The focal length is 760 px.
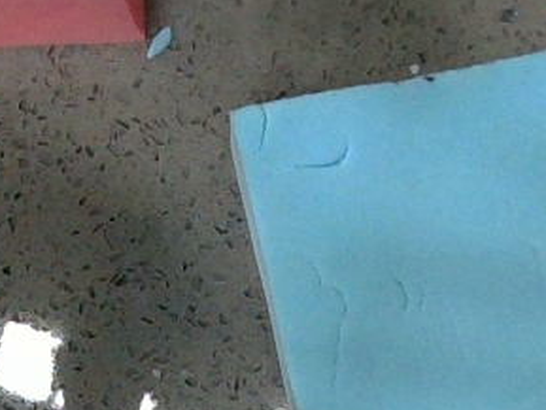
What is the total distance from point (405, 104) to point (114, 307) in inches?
3.44

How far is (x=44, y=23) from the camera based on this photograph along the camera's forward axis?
15.1 centimetres

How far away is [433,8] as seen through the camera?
0.18 m

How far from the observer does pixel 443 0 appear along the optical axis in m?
0.18

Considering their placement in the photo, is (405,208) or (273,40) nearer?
(405,208)

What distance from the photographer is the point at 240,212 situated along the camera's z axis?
17.5 cm

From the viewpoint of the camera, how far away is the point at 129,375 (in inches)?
6.79

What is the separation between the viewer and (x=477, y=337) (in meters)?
0.12

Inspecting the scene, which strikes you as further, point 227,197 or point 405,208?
point 227,197

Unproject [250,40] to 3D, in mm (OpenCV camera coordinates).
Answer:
(-5, -36, 176)

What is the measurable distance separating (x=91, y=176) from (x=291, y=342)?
76mm

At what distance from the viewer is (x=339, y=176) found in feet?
0.39

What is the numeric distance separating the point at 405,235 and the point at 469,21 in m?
0.08

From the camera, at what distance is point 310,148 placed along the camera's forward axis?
11.8 centimetres

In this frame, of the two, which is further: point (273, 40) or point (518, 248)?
point (273, 40)

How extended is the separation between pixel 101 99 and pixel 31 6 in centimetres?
3.6

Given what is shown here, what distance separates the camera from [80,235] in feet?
0.56

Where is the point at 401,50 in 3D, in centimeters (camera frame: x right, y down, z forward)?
(3.0, -3.5, 17.9)

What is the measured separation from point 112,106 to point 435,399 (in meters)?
0.10

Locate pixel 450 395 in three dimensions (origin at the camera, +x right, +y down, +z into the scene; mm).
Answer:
(29, 31, 118)

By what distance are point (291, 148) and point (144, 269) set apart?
0.226ft
